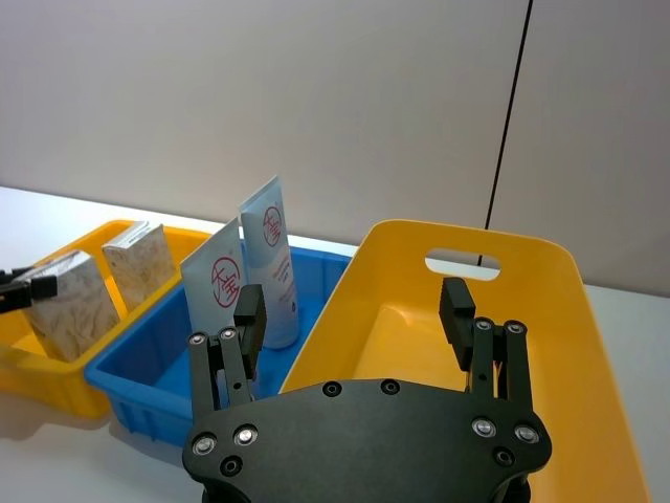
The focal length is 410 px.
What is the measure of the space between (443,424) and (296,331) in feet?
1.114

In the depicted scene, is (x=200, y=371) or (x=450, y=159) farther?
(x=450, y=159)

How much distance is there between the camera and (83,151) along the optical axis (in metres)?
0.707

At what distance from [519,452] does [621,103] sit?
44.0cm

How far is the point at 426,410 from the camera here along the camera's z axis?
0.116m

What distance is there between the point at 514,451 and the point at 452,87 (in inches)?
16.99

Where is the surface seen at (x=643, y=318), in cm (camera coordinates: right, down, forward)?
(35.5, 8.0, 47.2)

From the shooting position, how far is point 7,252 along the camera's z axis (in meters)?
0.616

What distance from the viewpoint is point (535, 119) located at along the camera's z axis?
1.462ft

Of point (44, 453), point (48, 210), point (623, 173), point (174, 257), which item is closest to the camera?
point (44, 453)

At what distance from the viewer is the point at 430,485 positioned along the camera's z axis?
0.321ft

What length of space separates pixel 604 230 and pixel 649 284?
3.82 inches

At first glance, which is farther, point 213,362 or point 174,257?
point 174,257

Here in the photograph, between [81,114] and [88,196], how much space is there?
16.4 centimetres

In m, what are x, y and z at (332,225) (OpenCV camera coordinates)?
(-0.007, -0.035, 0.618)

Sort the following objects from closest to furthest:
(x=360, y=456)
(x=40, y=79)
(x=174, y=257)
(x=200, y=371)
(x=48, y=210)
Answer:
1. (x=360, y=456)
2. (x=200, y=371)
3. (x=174, y=257)
4. (x=40, y=79)
5. (x=48, y=210)

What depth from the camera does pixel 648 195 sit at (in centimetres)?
44.9

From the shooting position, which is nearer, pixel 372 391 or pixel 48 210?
pixel 372 391

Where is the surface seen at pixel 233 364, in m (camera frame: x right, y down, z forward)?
(-0.037, 0.041, 0.147)

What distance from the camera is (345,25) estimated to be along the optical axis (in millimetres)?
460

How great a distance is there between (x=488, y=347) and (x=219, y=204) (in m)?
0.589

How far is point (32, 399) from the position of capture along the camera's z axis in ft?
1.268

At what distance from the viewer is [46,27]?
596mm
